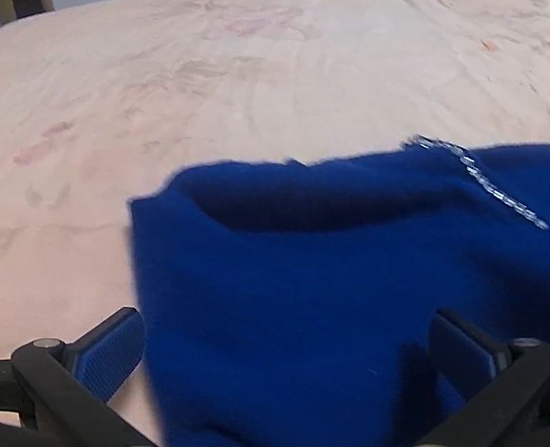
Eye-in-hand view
Range to the spot at pixel (494, 313)?
(a) 34.5 cm
(b) 17.9 cm

b

What's the camera's distance to the spot at pixel (387, 185)?
(a) 22.6 cm
(b) 47.3 cm

a

I'm wondering how far the spot at pixel (274, 268) is from the spot at pixel (387, 185).
(a) 6.9 cm
(b) 4.1 cm

a

depth of the spot at pixel (398, 371)
(a) 16.2 cm
(b) 91.5 cm
(c) 51.4 cm
(d) 28.8 cm

a

What's the length of the vector from the spot at pixel (343, 129) to the spot at pixel (398, 371)?
(a) 33.5 cm
(b) 17.4 cm

b

Find the distance between the spot at pixel (274, 268) and the camera.
(a) 43.4 cm
(b) 19.8 cm
(c) 4.1 cm
(d) 9.0 cm

b

i need the depth for the spot at pixel (55, 54)
(a) 44.0 cm
(b) 21.0 cm
(c) 192.3 cm
(d) 92.0 cm

a

What is the distance between the camera and the spot at pixel (343, 129)?
(a) 46.1 cm
(b) 19.3 cm
(c) 71.3 cm
(d) 29.8 cm

d

